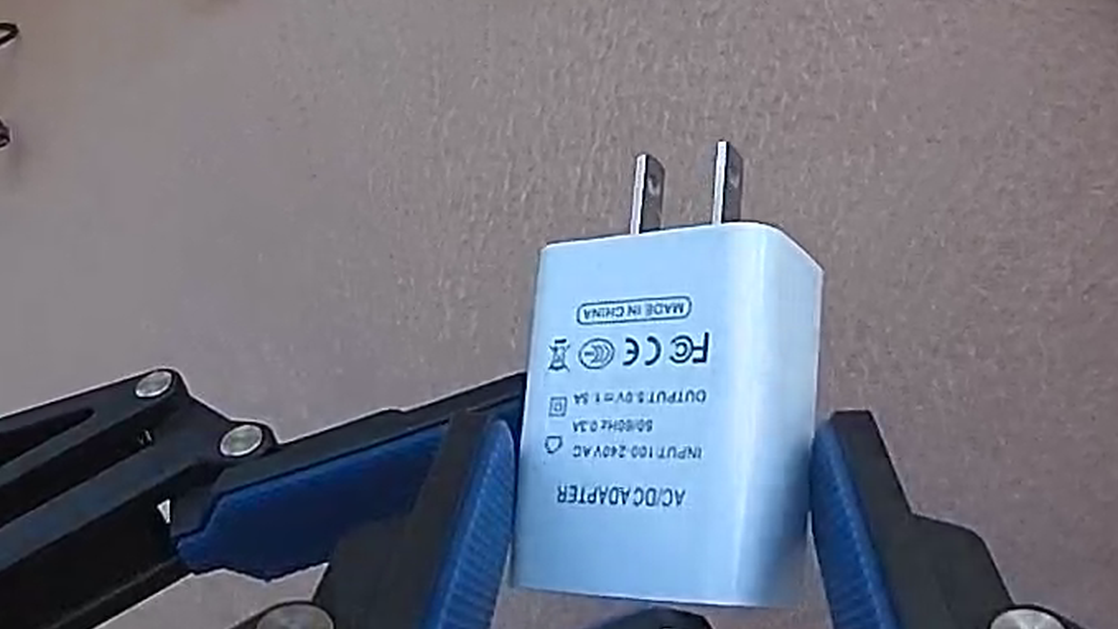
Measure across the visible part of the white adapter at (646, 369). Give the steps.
Real size: about 3.6 cm
Opposite edges: (528, 360), (815, 382)
Size in the image = sqrt((815 - 528)^2 + (382 - 360)^2) = 288 px
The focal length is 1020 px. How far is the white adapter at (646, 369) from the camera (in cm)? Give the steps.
Depth = focal length * real size / size in the image = 1020 * 3.6 / 288 = 12.8 cm
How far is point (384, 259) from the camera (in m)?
0.273
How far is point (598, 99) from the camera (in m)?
0.250
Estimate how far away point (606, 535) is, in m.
0.115
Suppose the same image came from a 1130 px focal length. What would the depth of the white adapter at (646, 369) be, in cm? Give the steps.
Depth = focal length * real size / size in the image = 1130 * 3.6 / 288 = 14.1 cm
